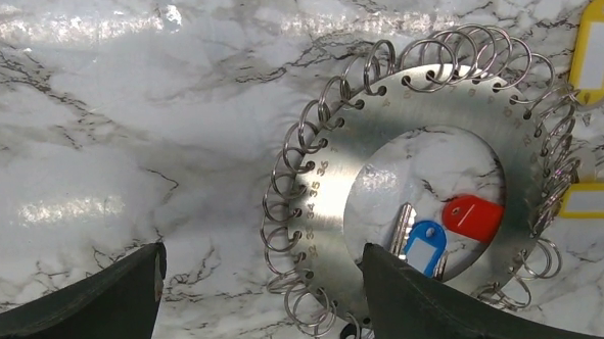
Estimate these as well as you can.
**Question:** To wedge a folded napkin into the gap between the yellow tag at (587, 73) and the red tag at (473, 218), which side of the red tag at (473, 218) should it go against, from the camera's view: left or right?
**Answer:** right

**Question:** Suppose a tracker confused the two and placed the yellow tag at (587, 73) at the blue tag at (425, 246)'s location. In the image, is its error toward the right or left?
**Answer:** left

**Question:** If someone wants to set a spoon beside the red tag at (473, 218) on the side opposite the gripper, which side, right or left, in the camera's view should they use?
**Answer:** right

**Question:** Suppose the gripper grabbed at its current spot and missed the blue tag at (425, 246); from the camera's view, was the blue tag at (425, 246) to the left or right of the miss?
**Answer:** right

